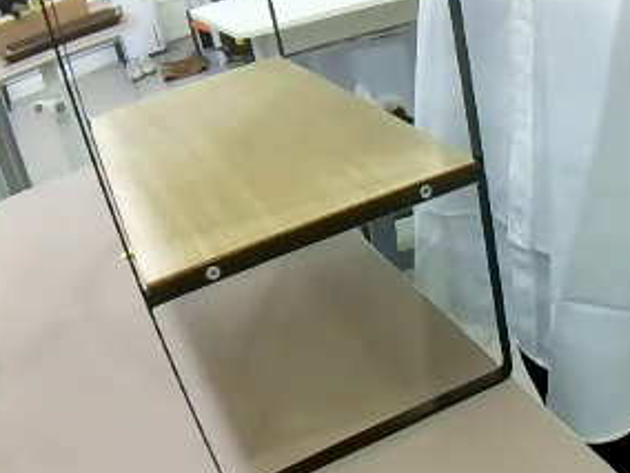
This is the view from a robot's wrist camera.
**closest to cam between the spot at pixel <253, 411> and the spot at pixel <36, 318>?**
The spot at pixel <253, 411>

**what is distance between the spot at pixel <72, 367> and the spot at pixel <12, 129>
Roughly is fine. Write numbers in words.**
Two hundred forty-nine centimetres

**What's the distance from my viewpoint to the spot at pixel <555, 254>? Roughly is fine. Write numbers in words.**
Sixty-four centimetres

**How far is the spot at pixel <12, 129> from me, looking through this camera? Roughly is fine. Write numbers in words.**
Two hundred ninety-two centimetres

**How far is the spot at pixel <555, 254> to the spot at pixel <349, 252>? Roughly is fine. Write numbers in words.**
Twenty centimetres

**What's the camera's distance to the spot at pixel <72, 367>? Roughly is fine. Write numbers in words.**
Sixty-eight centimetres

